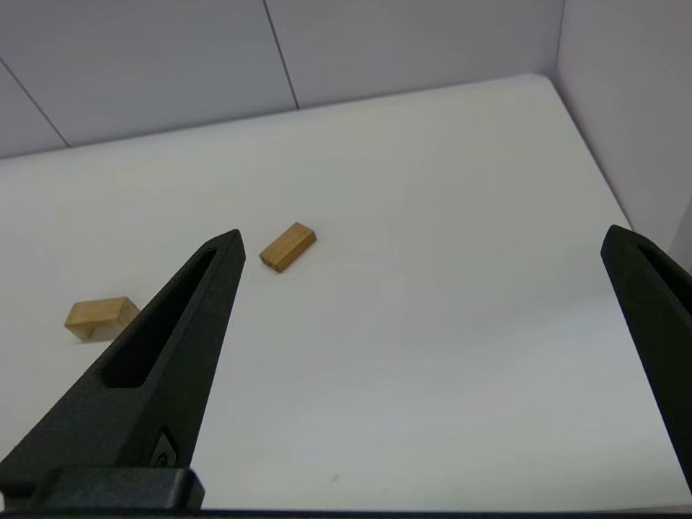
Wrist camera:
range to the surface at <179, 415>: 0.087 m.
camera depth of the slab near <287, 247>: 0.509 m.
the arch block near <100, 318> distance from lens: 0.477 m.
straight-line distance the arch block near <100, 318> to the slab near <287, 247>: 0.197 m.
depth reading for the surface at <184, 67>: 0.648 m.
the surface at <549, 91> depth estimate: 0.625 m.
